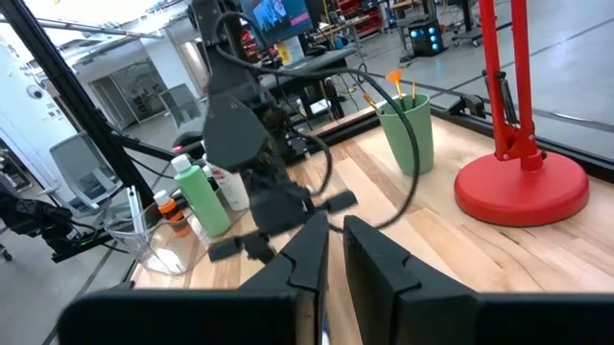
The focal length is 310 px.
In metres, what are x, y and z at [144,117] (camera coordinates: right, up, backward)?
(-2.614, 0.917, -4.940)

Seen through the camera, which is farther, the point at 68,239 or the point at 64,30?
the point at 64,30

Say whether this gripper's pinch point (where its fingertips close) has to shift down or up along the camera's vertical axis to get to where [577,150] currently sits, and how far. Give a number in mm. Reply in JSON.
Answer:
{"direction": "up", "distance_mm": 52}

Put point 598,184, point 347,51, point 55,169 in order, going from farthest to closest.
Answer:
1. point 55,169
2. point 347,51
3. point 598,184

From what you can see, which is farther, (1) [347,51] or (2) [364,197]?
(1) [347,51]

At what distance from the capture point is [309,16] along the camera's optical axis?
0.99 m

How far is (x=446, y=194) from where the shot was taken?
0.47m

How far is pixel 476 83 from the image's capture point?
126.92 inches

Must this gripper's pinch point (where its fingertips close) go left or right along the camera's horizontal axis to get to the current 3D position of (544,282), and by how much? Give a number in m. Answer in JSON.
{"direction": "right", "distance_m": 0.220}

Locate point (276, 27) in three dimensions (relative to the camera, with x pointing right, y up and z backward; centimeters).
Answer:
(-12.6, 57.5, -121.2)

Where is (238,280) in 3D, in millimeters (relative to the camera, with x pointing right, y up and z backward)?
(-107, -159, -472)

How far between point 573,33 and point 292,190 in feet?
14.59

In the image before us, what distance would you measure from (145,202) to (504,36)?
476.5 cm

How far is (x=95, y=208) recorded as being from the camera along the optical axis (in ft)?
9.58

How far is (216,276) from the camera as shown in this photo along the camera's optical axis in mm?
499

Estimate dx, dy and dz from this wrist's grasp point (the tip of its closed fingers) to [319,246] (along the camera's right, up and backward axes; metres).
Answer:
(-0.008, 0.000, 0.030)

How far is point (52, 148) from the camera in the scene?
9.010ft

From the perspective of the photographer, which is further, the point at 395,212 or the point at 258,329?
the point at 395,212

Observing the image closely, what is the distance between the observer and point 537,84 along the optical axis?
272.8 cm

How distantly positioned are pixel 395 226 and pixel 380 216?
0.04 meters

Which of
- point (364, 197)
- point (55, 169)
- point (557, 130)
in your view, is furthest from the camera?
point (55, 169)

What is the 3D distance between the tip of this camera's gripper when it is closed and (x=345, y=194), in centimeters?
25.9

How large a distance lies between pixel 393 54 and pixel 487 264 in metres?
5.31

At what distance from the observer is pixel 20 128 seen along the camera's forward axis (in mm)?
3285

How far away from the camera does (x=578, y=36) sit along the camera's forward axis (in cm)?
336.1

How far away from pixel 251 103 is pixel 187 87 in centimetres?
460.9

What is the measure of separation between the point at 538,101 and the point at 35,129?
4914 mm
